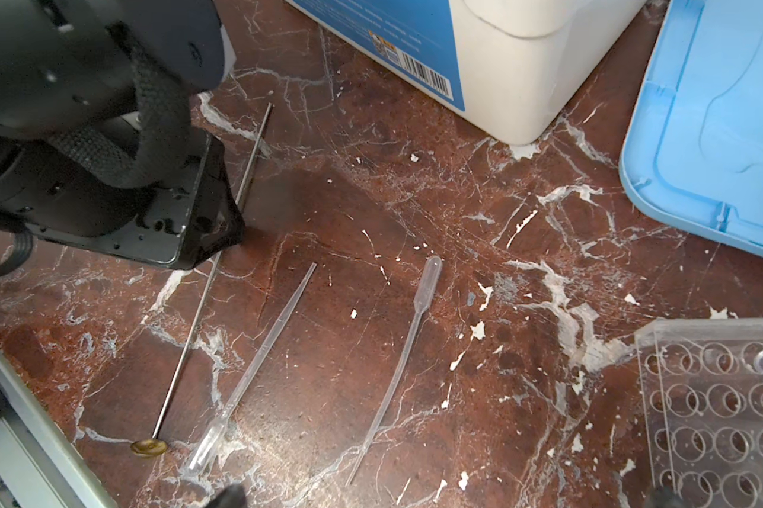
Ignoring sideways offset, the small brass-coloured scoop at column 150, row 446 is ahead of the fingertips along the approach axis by 12.7 centimeters.
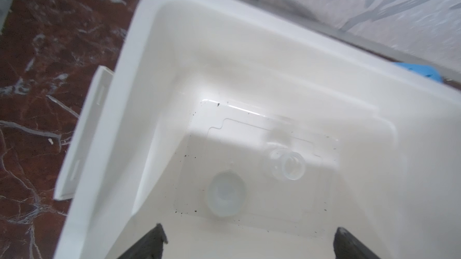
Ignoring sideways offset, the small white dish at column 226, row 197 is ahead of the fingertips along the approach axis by 14.3 centimeters.
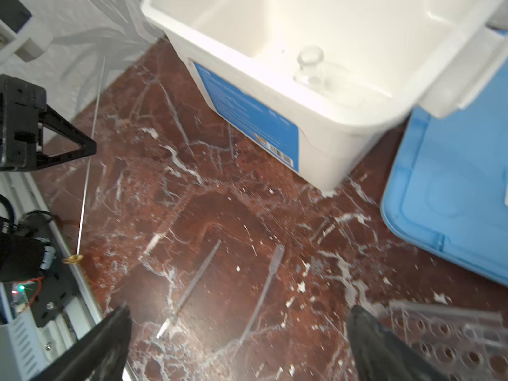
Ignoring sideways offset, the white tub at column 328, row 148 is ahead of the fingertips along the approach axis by 13.0 centimeters.
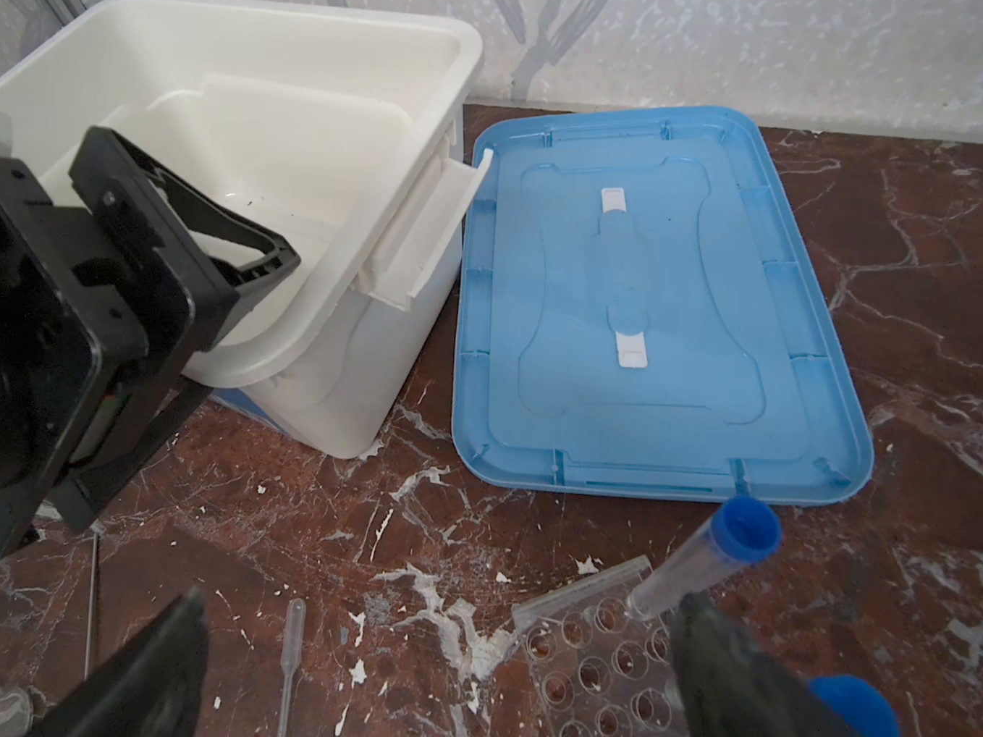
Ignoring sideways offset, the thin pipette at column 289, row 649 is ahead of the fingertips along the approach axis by 11.7 centimeters.
